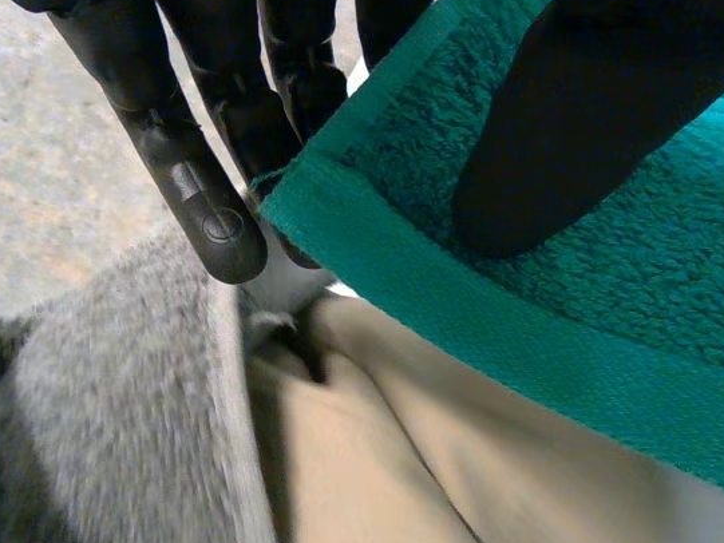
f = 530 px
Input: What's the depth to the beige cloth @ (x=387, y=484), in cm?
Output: 12.2 cm
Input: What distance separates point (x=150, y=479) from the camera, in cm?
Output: 11.5 cm
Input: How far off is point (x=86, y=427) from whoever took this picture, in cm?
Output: 12.1 cm
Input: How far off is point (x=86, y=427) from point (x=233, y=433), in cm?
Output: 3.3 cm
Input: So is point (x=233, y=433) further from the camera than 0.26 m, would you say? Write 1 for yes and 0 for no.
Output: 0
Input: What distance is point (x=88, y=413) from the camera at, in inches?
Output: 4.8 in
